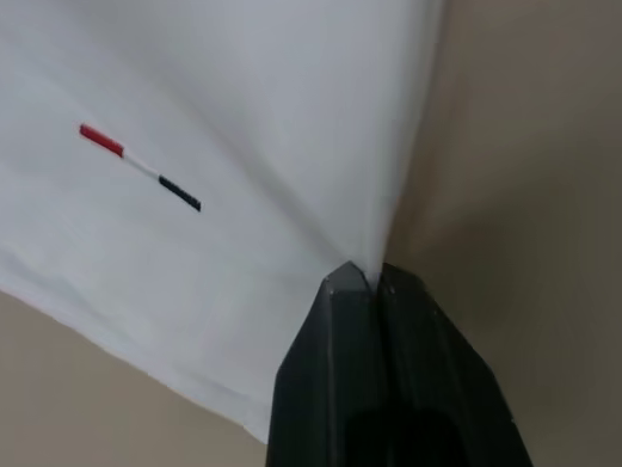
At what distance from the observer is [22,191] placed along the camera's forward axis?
0.136m

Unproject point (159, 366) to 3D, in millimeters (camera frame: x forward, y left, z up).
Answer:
(123, 40, -35)

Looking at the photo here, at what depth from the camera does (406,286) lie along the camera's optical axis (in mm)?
80

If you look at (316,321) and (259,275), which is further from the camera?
(259,275)

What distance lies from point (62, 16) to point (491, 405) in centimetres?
13.9

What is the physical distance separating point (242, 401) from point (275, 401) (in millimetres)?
56

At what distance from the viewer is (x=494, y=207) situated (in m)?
0.095

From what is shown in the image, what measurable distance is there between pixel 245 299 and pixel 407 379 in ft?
0.191

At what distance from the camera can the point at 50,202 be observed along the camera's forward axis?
133 mm

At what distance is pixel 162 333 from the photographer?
12.3 cm

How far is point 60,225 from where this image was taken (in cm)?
13.2

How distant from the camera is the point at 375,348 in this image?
0.223 feet

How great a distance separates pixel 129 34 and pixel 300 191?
67mm

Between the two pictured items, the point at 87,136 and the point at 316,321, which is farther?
the point at 87,136

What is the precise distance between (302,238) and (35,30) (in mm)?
97

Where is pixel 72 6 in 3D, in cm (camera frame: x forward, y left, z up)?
(12.7, 6.4, 6.0)

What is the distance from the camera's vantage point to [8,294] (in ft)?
0.460

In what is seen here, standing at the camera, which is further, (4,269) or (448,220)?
(4,269)

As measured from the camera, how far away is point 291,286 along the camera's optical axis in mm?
106

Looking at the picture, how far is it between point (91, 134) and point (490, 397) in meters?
0.119

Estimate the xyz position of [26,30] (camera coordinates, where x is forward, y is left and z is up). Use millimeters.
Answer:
(131, 78, 56)
